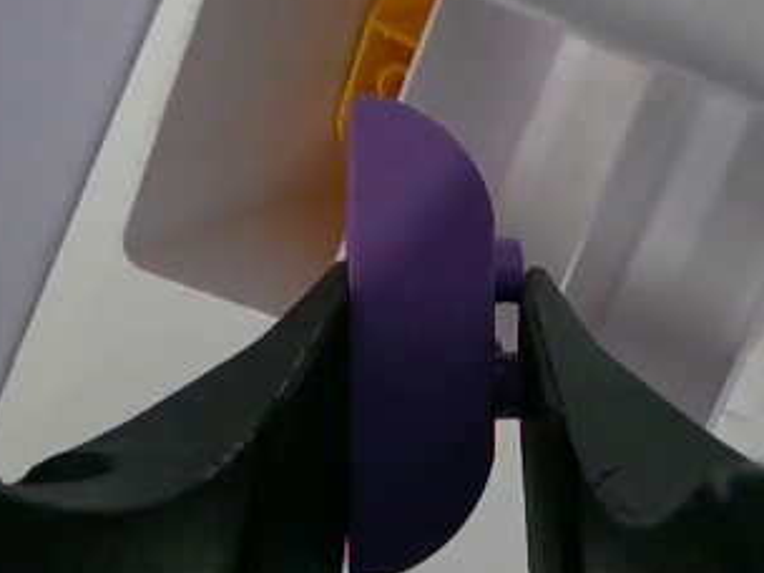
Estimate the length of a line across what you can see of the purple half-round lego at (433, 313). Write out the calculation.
Real size: about 5.6 cm
Opposite edges: (433, 121), (433, 554)
Apparent size = 554 - 121 = 433 px
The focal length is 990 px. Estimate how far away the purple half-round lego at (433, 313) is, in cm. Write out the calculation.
Depth = focal length * real size / apparent size = 990 * 5.6 / 433 = 12.8 cm
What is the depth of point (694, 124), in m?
0.320
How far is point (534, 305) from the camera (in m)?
0.125
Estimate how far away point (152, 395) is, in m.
0.404
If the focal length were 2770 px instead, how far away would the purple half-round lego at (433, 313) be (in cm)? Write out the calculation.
Depth = focal length * real size / apparent size = 2770 * 5.6 / 433 = 35.8 cm
